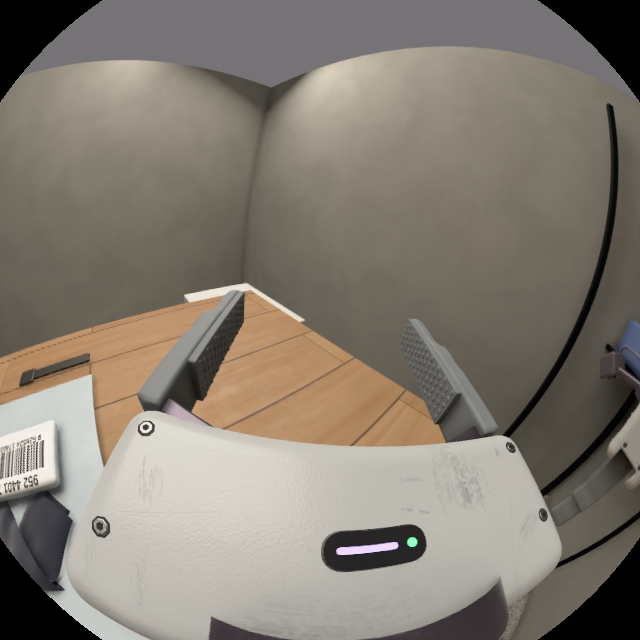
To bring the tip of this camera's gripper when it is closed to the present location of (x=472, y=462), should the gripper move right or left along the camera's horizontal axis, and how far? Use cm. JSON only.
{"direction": "right", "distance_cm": 3.3}

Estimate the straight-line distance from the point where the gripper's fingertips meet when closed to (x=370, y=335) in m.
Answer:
1.36

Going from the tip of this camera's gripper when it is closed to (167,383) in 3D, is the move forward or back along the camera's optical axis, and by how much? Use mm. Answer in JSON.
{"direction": "back", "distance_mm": 84}

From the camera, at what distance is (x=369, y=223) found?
127.6 centimetres

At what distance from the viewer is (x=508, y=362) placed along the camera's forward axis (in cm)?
89.2

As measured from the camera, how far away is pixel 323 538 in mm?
26

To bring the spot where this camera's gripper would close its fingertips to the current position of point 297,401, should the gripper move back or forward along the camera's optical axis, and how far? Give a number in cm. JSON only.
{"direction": "forward", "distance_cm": 29.2}

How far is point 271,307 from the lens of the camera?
0.79 meters

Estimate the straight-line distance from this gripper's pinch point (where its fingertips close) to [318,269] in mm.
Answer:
1541

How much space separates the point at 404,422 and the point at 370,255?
42.98 inches

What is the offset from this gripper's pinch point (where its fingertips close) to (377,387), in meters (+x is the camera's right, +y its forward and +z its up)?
(0.128, 0.365, -0.155)

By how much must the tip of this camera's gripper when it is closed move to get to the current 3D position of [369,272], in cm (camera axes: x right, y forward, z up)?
(29.4, 121.9, 28.6)

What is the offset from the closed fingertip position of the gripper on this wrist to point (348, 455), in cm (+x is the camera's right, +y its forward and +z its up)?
(0.2, -10.3, -2.8)

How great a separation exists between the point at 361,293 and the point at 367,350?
378mm

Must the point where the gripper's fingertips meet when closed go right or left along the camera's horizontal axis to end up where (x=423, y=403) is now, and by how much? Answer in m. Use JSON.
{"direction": "right", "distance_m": 0.234}

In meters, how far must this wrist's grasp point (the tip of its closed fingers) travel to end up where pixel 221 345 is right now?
0.07

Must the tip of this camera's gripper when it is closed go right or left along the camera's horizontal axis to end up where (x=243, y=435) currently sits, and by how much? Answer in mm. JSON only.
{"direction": "left", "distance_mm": 21}

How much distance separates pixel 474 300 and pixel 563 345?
541 millimetres

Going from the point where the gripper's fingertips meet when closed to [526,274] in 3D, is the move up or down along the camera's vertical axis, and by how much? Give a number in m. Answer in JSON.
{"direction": "up", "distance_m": 0.208}

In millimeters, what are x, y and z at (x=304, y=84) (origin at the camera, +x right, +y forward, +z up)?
(-129, 1227, 1957)
